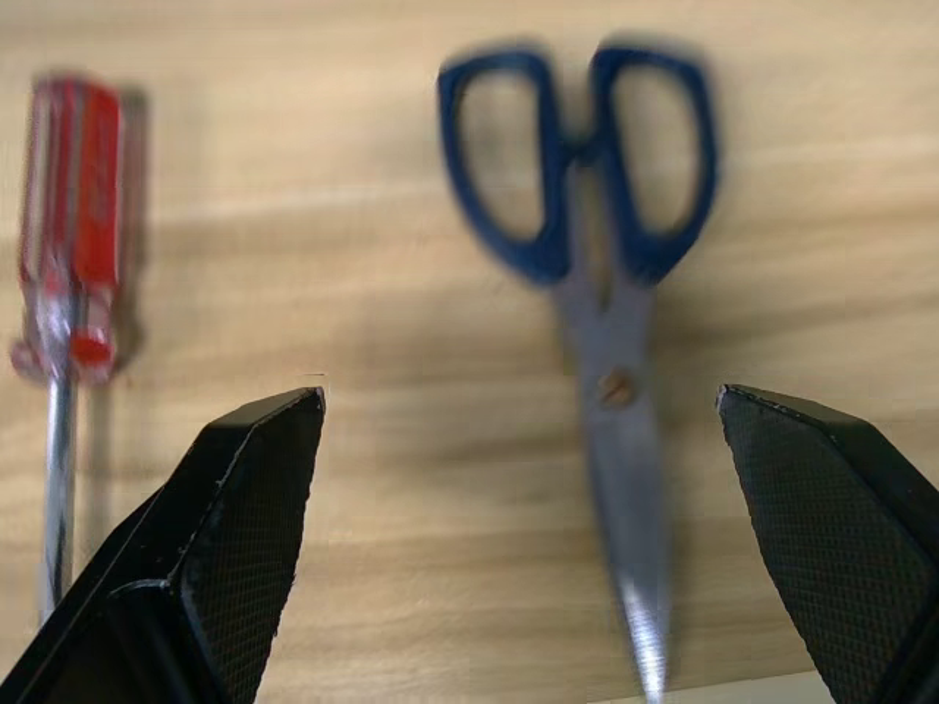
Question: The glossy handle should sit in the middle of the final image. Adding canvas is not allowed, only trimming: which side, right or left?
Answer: left

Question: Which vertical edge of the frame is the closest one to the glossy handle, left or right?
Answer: right

